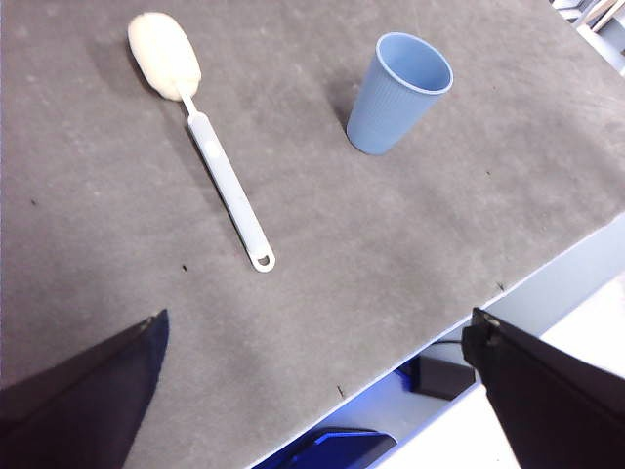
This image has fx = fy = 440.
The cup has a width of 7.0 centimeters.
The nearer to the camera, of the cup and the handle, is the handle.
